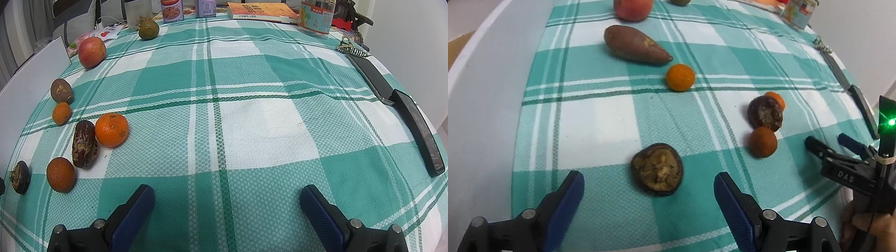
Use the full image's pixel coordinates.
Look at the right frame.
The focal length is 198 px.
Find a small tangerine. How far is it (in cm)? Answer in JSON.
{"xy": [680, 77], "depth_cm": 20.4}
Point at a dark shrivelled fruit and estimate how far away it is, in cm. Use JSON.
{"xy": [657, 173], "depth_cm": 14.0}
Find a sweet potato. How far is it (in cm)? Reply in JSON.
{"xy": [634, 45], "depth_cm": 21.9}
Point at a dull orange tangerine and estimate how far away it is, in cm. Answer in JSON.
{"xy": [763, 142], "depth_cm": 16.6}
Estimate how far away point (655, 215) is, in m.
0.142
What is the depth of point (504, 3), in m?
0.136
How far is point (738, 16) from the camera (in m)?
0.389
